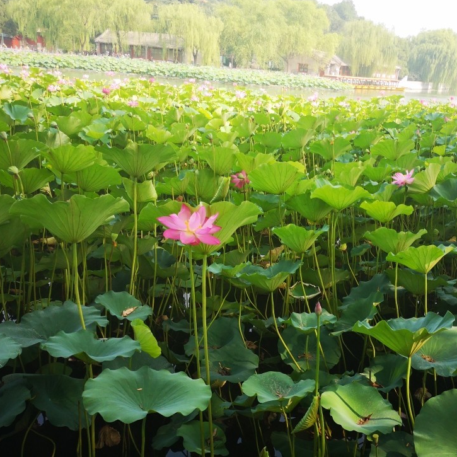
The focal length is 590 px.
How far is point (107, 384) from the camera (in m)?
1.918
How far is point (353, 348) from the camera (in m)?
2.122
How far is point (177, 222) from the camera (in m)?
1.930
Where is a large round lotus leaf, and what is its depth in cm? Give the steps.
Position in the image: (143, 394)
Endpoints: (82, 396), (210, 393)
Apparent span = √((210 − 82)² + (396 − 393)²) = 128 px
Physical span ≈ 41.2 cm
Distance from the camera = focal length × physical span ÷ apparent span = 590 × 41.2 ÷ 128 = 189.9 cm
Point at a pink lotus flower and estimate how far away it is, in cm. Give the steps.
Position in the image: (191, 227)
Endpoints: (157, 220), (219, 230)
Apparent span = √((219 − 157)² + (230 − 220)²) = 63 px
Physical span ≈ 20.4 cm
Distance from the camera = focal length × physical span ÷ apparent span = 590 × 20.4 ÷ 63 = 191.0 cm
